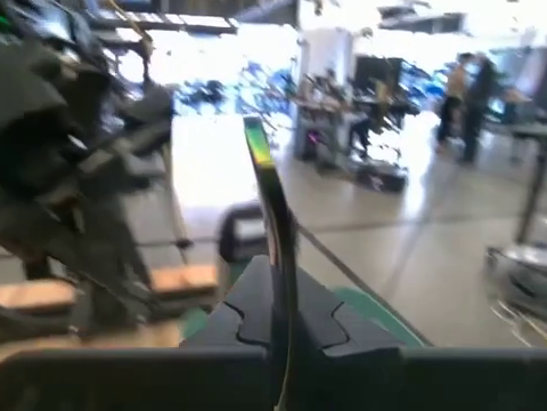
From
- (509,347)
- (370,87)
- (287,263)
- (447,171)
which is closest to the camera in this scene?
(287,263)

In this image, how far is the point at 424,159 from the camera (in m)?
5.58

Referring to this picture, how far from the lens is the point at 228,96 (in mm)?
5252

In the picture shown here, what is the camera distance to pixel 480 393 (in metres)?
0.04

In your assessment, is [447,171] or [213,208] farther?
[447,171]

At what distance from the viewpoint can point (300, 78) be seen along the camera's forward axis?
5379 mm

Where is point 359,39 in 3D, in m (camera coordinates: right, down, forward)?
(1.186, -2.314, 5.273)

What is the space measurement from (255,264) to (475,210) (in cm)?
428.4

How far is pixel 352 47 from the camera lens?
5284mm

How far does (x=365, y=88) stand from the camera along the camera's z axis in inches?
184.04

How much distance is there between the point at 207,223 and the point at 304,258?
3.054 ft

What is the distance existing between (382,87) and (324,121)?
908 millimetres

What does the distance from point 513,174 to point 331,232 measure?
3.57 meters

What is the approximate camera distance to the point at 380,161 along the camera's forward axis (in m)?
4.67

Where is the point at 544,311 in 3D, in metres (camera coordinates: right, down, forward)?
(1.533, 0.601, 2.236)

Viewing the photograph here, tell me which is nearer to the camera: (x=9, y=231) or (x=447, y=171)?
(x=9, y=231)

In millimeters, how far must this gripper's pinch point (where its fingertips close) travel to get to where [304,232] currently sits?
3066

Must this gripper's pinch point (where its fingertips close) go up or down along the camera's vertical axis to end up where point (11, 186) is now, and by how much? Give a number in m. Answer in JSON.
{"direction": "up", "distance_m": 0.029}

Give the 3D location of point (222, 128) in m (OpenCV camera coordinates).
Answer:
(-0.749, -1.119, 5.341)

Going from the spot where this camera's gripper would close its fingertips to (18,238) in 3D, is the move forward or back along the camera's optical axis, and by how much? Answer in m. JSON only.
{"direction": "forward", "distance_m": 0.083}

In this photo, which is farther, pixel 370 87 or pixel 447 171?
pixel 447 171

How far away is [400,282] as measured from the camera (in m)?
2.50

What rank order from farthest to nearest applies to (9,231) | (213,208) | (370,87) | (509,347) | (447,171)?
(447,171)
(370,87)
(213,208)
(509,347)
(9,231)

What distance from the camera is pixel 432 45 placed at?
536.6cm

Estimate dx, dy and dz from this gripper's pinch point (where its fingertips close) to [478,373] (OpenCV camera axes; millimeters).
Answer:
(20, -3, -72)

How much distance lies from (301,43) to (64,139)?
5.56 metres

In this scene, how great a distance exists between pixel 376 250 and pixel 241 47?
3638 mm
